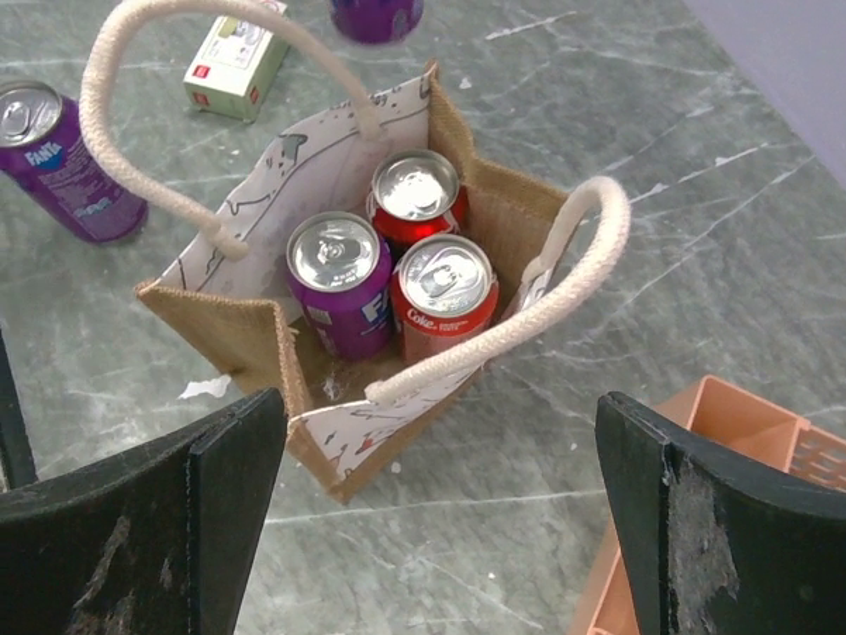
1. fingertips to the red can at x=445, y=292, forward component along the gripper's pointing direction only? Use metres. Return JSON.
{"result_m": 0.141}
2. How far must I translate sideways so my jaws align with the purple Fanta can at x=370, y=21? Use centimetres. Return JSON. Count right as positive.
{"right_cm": -5.7}
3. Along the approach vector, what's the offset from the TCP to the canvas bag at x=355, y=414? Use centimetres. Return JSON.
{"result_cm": 6.4}
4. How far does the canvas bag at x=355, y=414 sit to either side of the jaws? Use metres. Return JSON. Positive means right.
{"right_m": -0.050}
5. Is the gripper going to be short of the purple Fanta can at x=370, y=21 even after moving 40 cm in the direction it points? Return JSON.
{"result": false}
